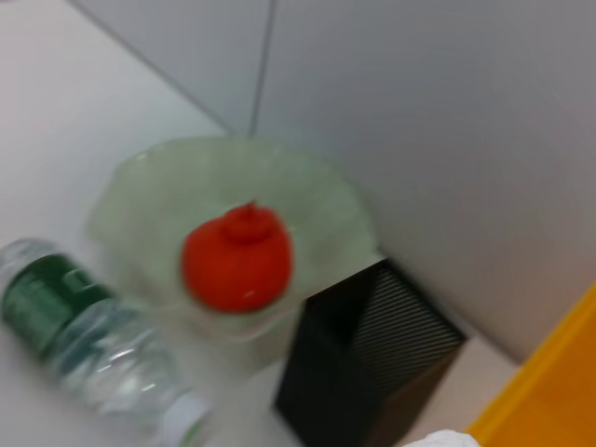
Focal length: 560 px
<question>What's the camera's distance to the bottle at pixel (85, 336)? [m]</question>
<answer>about 0.346 meters</answer>
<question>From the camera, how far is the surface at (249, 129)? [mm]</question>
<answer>about 601 millimeters</answer>
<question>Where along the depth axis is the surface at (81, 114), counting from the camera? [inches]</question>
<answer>about 23.8 inches</answer>
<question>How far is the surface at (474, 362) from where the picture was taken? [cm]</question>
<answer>about 45.8 centimeters</answer>
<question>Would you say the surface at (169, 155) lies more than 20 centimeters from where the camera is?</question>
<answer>yes</answer>
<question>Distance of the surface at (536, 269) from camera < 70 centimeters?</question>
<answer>yes</answer>
